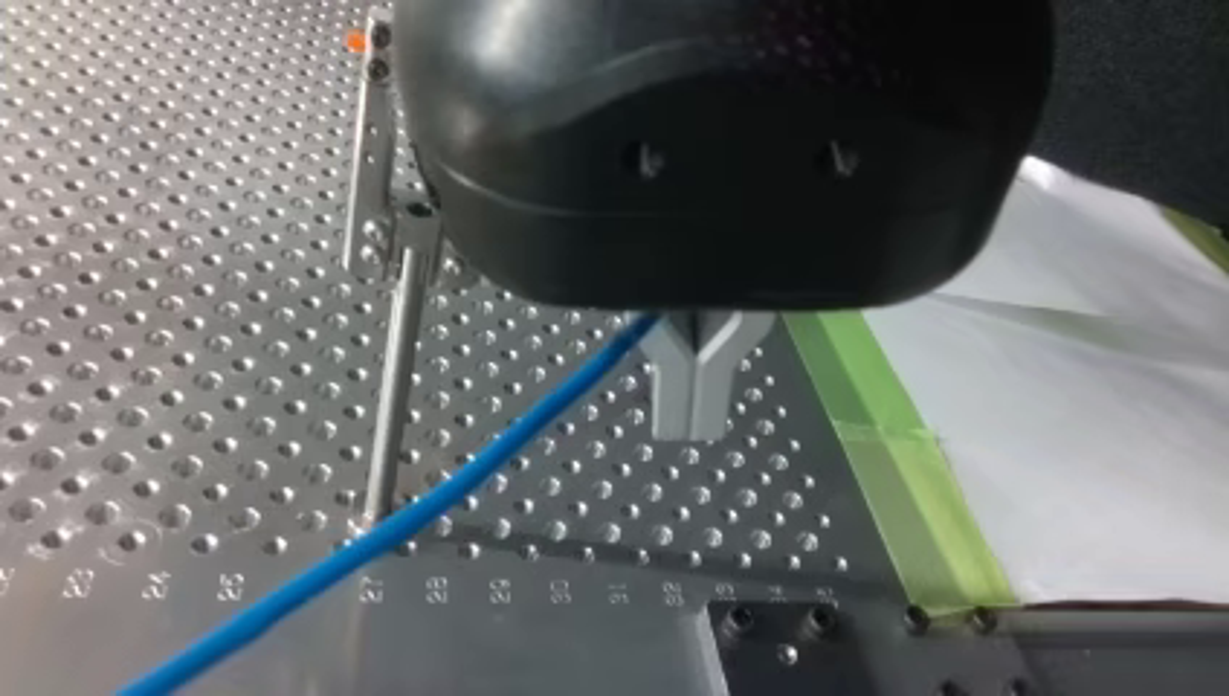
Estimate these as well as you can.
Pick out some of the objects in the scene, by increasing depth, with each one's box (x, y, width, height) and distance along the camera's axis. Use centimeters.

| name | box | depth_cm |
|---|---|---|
| metal post stand | [362, 246, 67, 279] | 22.4 |
| black metal bracket | [707, 600, 522, 96] | 29.0 |
| green masking tape | [786, 313, 231, 302] | 35.6 |
| white paper sheet | [867, 162, 362, 441] | 48.7 |

